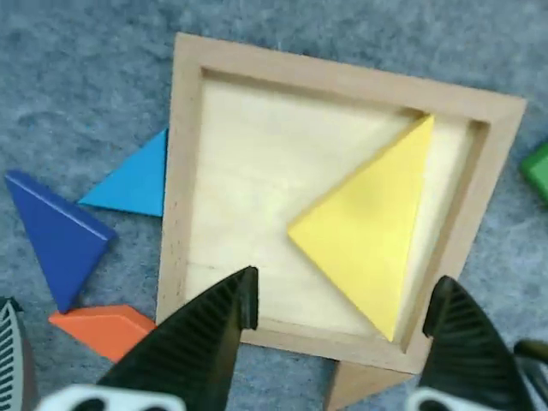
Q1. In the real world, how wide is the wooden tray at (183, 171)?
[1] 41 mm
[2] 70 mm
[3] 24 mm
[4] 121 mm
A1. 4

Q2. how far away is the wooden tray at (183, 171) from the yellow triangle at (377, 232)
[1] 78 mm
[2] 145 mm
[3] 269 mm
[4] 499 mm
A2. 1

